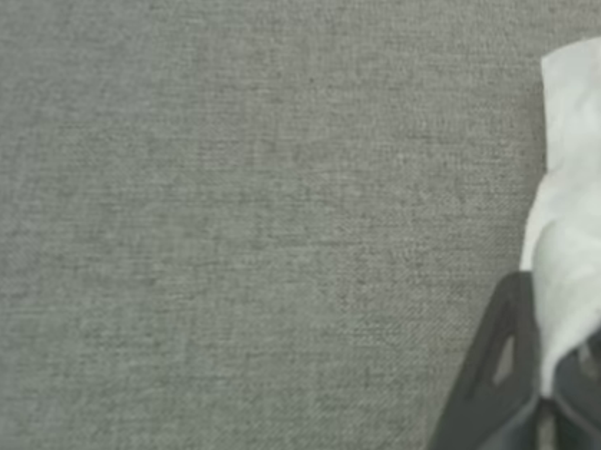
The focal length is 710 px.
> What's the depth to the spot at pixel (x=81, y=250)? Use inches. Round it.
6
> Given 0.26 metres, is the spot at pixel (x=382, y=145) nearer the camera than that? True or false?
True
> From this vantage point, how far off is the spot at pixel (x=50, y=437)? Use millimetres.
143
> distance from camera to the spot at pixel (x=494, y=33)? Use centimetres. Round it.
18
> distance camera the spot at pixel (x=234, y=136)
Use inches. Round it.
7
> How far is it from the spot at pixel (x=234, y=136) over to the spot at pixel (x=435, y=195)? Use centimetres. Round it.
5
